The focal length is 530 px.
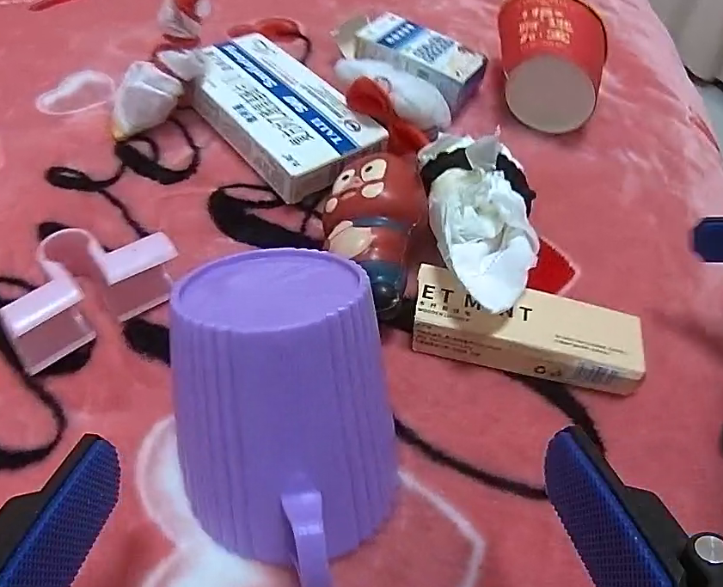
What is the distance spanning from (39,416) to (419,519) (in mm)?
129

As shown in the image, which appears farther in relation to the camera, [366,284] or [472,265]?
[472,265]

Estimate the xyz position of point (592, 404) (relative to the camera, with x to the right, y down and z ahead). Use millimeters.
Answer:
(86, 41, 181)

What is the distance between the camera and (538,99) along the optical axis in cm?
26.0

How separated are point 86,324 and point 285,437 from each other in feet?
0.30

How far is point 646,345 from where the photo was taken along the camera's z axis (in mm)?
201

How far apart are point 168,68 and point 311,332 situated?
0.17 meters

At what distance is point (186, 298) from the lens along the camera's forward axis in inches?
5.20

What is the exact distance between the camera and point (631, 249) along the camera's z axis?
23.4 centimetres

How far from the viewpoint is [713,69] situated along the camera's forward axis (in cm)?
158.6

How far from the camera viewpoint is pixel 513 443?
16.8cm

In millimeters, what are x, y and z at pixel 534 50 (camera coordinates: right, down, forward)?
(91, -125, 243)

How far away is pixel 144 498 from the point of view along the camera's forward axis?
0.467 ft

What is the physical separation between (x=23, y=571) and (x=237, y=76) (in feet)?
0.79

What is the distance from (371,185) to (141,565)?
0.15m

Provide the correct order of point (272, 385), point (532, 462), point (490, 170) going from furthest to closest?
point (490, 170)
point (532, 462)
point (272, 385)

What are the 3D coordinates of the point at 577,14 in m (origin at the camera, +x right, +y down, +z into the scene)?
(0.129, -0.163, 0.262)

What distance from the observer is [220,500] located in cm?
13.2

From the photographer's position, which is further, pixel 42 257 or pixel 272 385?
pixel 42 257

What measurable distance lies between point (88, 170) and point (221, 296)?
14.3 cm

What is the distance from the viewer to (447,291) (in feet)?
0.62

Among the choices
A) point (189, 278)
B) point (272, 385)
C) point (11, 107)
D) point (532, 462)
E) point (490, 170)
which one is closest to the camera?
point (272, 385)

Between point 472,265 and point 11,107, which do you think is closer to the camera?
point 472,265
